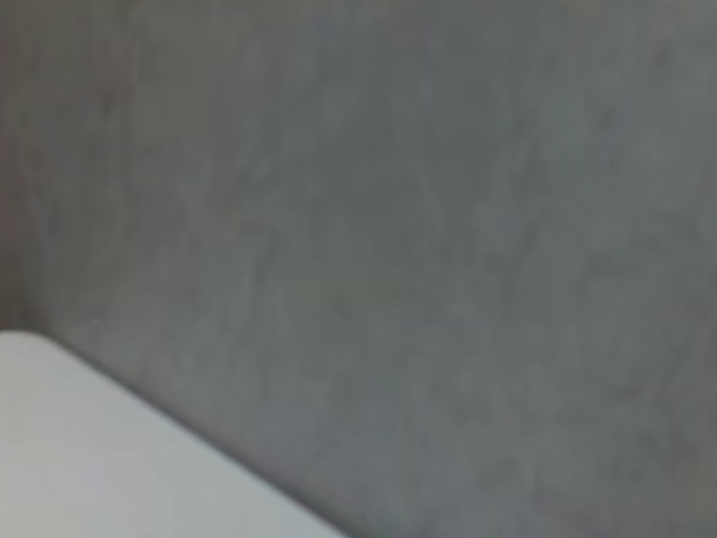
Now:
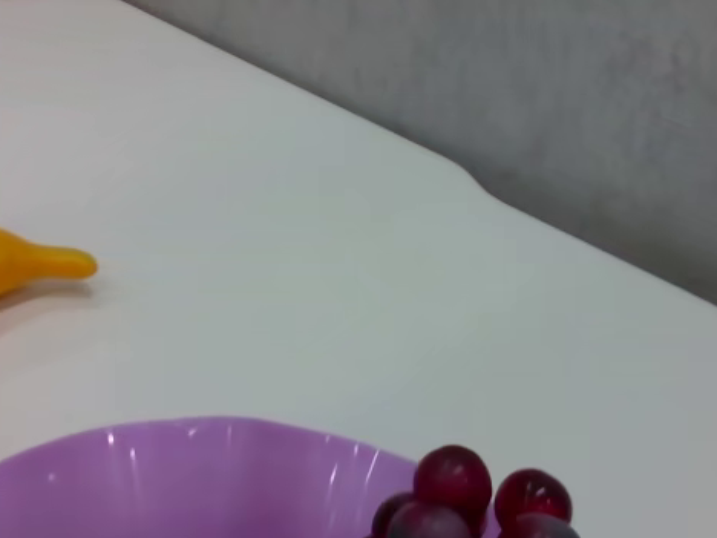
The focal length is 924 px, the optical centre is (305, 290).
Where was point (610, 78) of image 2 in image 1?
[483, 481]
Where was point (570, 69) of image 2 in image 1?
[450, 467]
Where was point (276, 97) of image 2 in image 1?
[189, 452]
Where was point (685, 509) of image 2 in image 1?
out of view
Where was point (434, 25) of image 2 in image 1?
[335, 408]
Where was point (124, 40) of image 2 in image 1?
[53, 385]
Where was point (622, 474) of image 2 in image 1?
out of view
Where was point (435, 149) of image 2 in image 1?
[332, 516]
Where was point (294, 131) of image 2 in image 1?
[203, 492]
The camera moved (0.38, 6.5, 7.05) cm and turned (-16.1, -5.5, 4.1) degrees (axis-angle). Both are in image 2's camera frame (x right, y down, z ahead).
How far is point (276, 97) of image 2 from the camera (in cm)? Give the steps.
Same point in image 1: (189, 452)
Lens distortion: small
With the camera's turn undone = (189, 452) rotated by (16.1, 5.5, -4.1) degrees = (282, 195)
Shift in y = 195 - 97 = 98 px
Pixels from centre = 195 - 290 = -95 px
Depth = (focal length * move down - pixels from centre * move ahead) / shift = (924 * 6.5 - (-95) * 7.05) / 98 = (6006 - (-669.75)) / 98 = 6675.75 / 98 = 68.1 cm
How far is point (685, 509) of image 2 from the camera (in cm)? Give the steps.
Same point in image 1: out of view, so can't triangulate
Depth ≈ 37.2 cm
